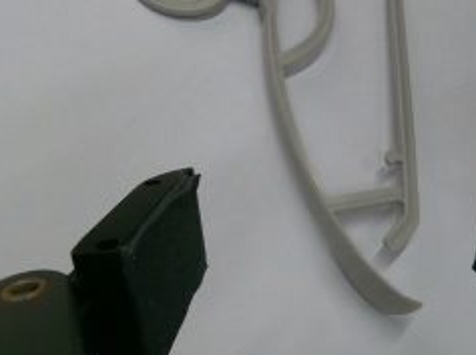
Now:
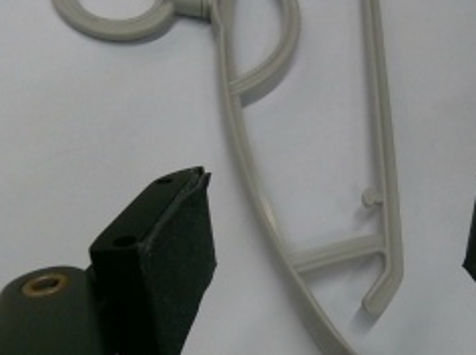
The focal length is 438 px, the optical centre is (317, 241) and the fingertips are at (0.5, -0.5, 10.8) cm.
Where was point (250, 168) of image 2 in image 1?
[292, 126]
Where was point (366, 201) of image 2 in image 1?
[388, 160]
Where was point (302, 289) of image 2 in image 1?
[336, 224]
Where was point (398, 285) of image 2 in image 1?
[415, 227]
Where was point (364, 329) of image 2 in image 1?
[387, 263]
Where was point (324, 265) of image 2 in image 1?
[354, 207]
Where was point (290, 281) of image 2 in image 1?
[324, 219]
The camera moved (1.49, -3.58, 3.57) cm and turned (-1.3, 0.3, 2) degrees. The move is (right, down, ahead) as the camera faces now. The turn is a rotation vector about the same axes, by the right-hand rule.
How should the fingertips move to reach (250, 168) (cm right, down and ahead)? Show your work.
Same point in image 1: (292, 126)
Lens distortion: small
Without the rotation = (292, 126) rotated by (1.3, -0.3, -2) degrees = (285, 116)
Shift in y = 116 - 168 = -52 px
Pixels from centre = 116 - 241 = -125 px
Depth = (focal length × move down - pixels from centre × move ahead) / shift = (438 × (-3.58) - (-125) × 3.57) / (-52) = (-1568.04 - (-446.25)) / (-52) = -1121.79 / (-52) = 21.6 cm
Right of the camera = (x - centre x) × depth / focal length = (250 - 317) × 21.6 / 438 = -3.3 cm
Down from the camera = (y - centre y) × depth / focal length = (168 - 241) × 21.6 / 438 = -3.6 cm
Offset = (right, down, depth) - fingertips = (-3.3, -3.6, 21.6) - (0.5, -0.5, 10.8) = (-3.8, -3.1, 10.8) cm
If I closed now, would that point be between the fingertips? no
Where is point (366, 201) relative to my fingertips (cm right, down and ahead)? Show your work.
Same point in image 1: (388, 160)
Lens distortion: small
Without the rotation = (388, 160) rotated by (1.3, -0.3, -2) degrees = (383, 147)
Shift in y = 147 - 201 = -54 px
Pixels from centre = 147 - 241 = -94 px
Depth = (focal length × move down - pixels from centre × move ahead) / shift = (438 × (-3.58) - (-94) × 3.57) / (-54) = (-1568.04 - (-335.58)) / (-54) = -1232.46 / (-54) = 22.8 cm
Right of the camera = (x - centre x) × depth / focal length = (366 - 317) × 22.8 / 438 = 2.6 cm
Down from the camera = (y - centre y) × depth / focal length = (201 - 241) × 22.8 / 438 = -2.1 cm
Offset = (right, down, depth) - fingertips = (2.6, -2.1, 22.8) - (0.5, -0.5, 10.8) = (2.1, -1.6, 12.0) cm
If I closed now, would that point be between the fingertips? no
